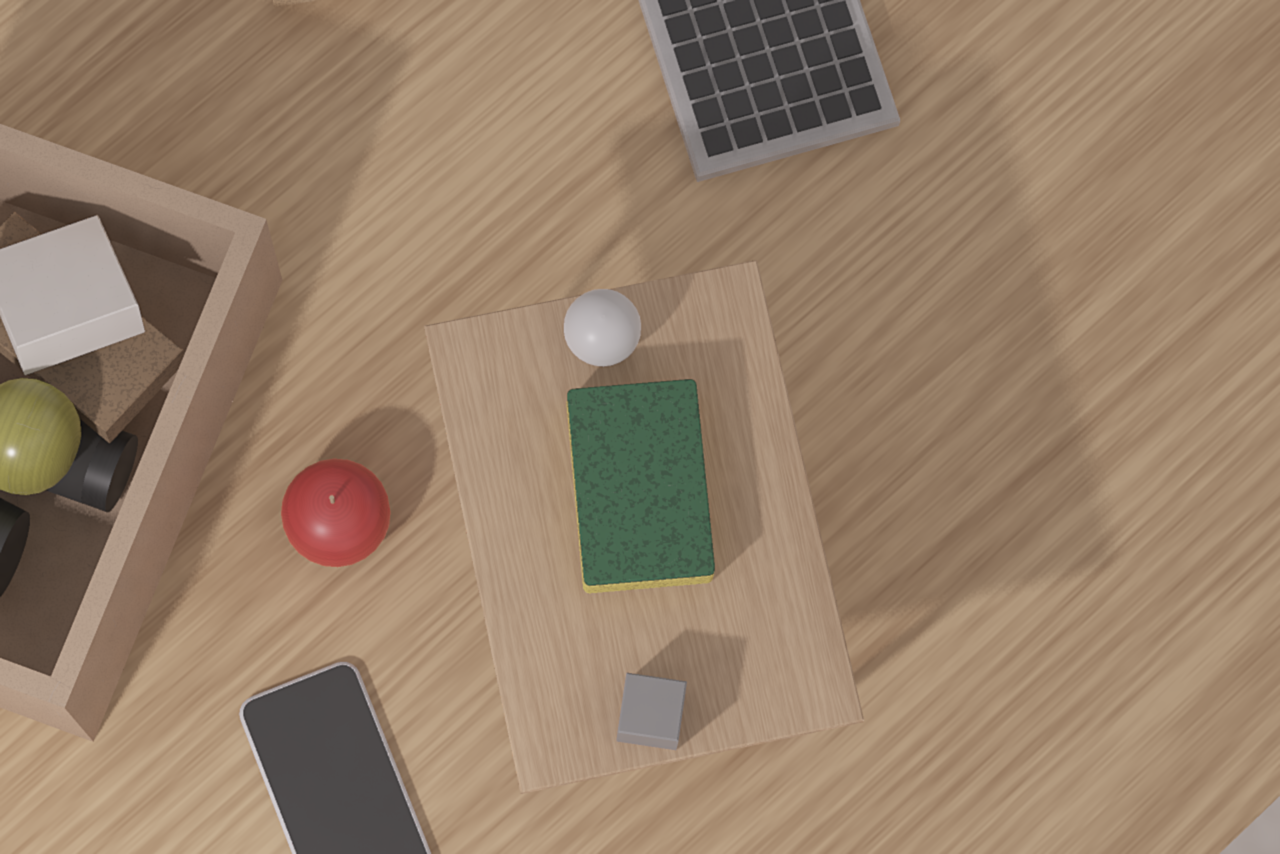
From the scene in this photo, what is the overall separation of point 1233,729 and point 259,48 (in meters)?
0.72

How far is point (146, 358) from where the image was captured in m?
1.91

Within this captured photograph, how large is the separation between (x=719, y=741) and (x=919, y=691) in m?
0.20

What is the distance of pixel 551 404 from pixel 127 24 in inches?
16.05

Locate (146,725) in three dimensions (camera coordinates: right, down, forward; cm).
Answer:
(-28.8, 17.4, 192.5)

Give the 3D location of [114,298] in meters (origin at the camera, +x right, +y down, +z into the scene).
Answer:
(-0.299, -0.073, 1.878)

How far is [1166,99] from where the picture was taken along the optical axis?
2.04 m

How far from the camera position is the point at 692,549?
1.79m

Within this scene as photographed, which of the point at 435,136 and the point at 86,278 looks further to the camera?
the point at 435,136

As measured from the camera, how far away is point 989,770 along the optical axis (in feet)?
6.34

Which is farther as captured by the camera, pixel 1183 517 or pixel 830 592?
pixel 1183 517

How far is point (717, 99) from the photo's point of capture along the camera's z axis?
2016 millimetres

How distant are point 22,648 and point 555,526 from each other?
0.34 m

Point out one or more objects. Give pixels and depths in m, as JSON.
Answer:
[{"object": "block", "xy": [651, 711], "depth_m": 1.759}, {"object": "box", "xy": [65, 295], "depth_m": 1.880}]

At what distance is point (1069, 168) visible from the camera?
202.6cm

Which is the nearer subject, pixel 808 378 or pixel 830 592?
pixel 830 592

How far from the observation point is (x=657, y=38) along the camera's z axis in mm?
2025

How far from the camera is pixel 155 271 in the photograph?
6.530ft
